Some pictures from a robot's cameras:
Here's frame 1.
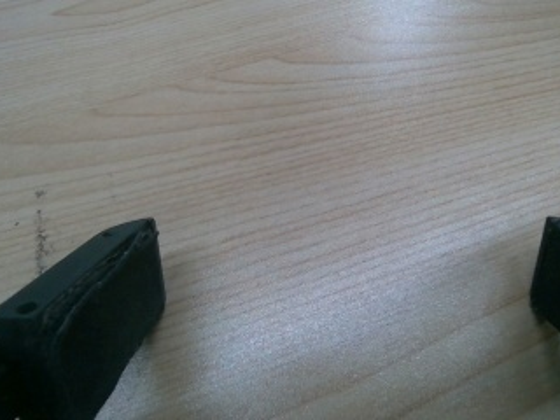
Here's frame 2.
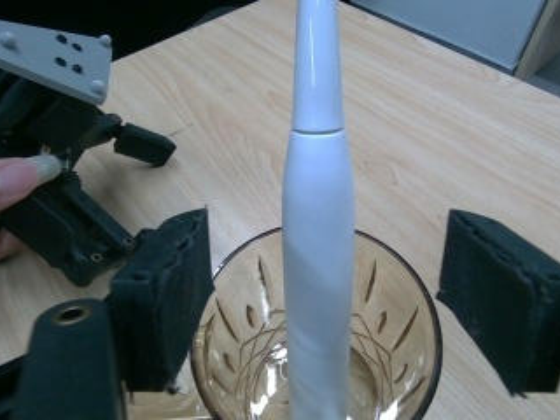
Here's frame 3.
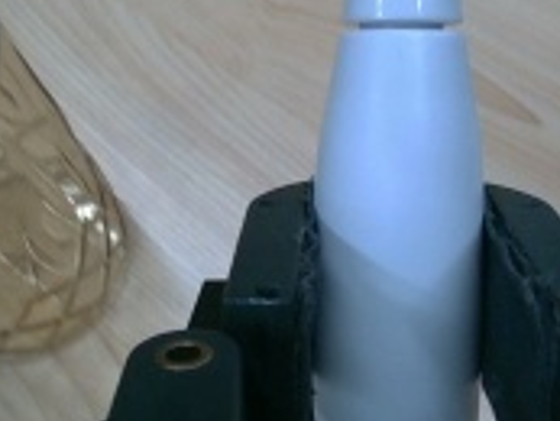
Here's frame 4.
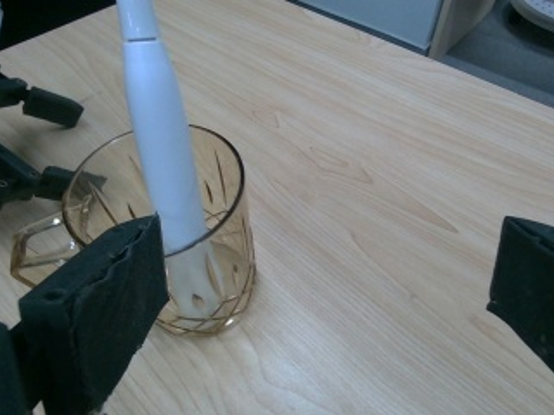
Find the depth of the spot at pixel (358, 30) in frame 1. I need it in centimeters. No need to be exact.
14
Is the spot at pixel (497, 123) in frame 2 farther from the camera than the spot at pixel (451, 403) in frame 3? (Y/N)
Y
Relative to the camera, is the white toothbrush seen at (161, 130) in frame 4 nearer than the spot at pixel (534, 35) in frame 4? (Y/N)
Y
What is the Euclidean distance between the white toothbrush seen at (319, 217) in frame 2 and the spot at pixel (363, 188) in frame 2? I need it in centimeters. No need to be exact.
19
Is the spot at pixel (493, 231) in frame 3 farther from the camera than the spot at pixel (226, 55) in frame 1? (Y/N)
N
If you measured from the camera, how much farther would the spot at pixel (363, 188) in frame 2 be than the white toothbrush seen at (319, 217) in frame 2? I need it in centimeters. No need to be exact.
18
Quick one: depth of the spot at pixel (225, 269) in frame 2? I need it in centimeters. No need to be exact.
13
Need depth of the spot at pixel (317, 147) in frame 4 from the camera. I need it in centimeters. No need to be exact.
32
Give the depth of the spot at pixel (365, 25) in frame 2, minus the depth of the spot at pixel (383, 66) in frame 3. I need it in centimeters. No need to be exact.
34
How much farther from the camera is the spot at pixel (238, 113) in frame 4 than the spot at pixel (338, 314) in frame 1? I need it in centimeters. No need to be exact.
25
